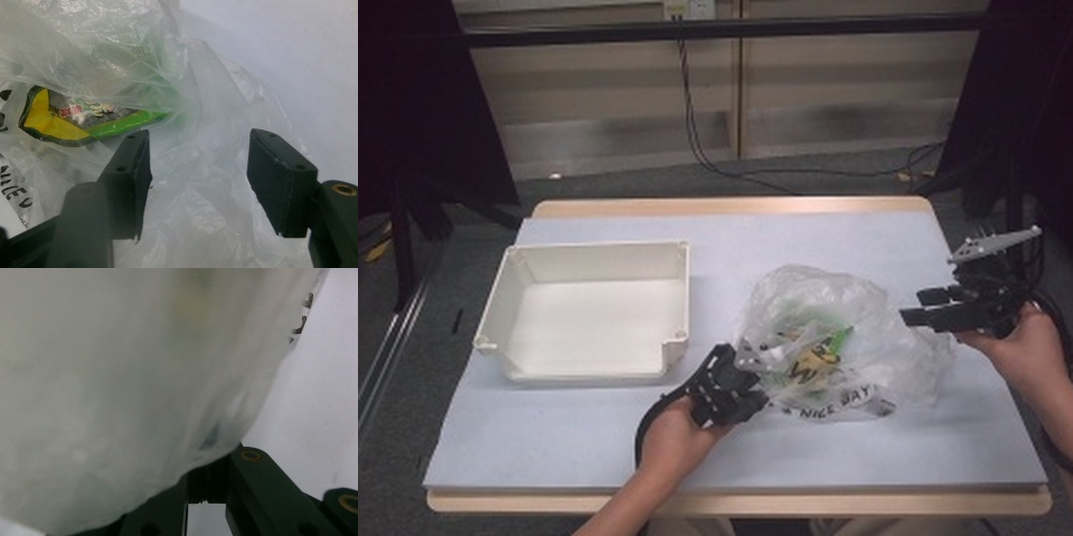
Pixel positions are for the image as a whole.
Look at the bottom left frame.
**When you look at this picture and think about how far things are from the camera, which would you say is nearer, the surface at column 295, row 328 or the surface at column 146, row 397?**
The surface at column 146, row 397.

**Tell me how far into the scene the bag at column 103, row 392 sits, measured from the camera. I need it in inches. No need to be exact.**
4 in.

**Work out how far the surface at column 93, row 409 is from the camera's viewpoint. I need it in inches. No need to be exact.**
4 in.

